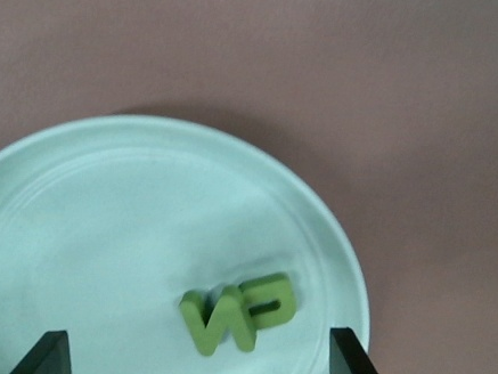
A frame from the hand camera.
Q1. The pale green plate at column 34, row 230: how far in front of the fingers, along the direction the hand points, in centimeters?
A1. roughly 4.0 centimeters

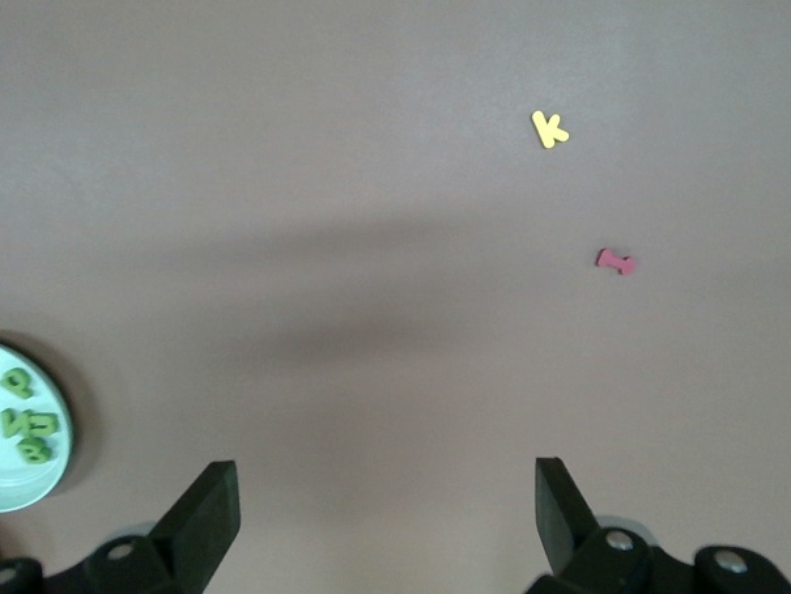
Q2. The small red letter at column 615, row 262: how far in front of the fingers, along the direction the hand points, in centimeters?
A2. roughly 30.4 centimeters

